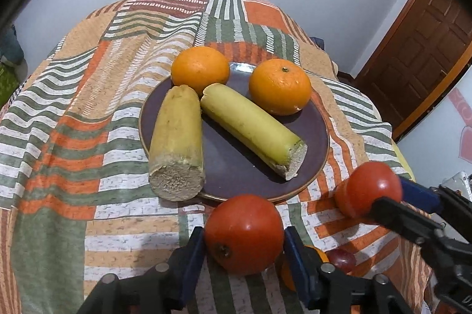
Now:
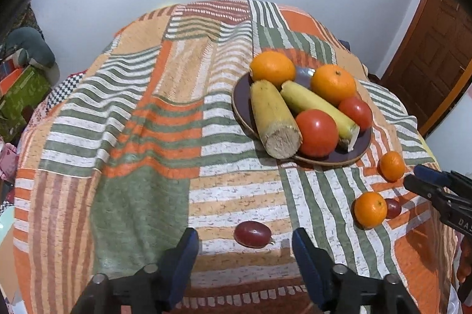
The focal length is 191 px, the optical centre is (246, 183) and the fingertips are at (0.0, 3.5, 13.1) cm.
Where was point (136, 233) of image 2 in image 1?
[40, 282]
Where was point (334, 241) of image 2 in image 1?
[245, 312]
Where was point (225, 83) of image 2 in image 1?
[140, 91]
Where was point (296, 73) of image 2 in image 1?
[230, 72]
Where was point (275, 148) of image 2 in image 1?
[165, 189]
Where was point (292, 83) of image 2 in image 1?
[218, 86]
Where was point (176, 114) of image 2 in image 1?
[87, 135]
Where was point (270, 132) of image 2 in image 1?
[153, 169]
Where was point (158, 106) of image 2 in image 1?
[69, 127]
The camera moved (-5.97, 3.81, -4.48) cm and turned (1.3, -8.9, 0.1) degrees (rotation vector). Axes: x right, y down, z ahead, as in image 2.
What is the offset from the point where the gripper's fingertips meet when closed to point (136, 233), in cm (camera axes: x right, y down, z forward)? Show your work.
Match in image 1: (40, 282)
Lens distortion: too large to triangulate
Depth by eye: about 12.5 cm
Right of the camera: about -8.4 cm
Down from the camera: about 3.8 cm
Offset = (right, down, depth) - fingertips = (-8.4, 3.8, 12.5) - (0.0, 3.5, 13.1) = (-8.4, 0.3, -0.6) cm
Would closing now pinch that exact spot? no
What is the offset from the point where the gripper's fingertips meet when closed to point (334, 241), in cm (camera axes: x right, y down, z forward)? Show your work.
Match in image 1: (245, 312)
Lens distortion: too large to triangulate
Depth by eye: about 14.7 cm
Right of the camera: about 7.6 cm
Down from the camera: about 5.1 cm
Offset = (right, down, depth) - fingertips = (7.6, 5.1, 14.7) - (0.0, 3.5, 13.1) = (7.6, 1.6, 1.6) cm
Would closing now pinch that exact spot? no
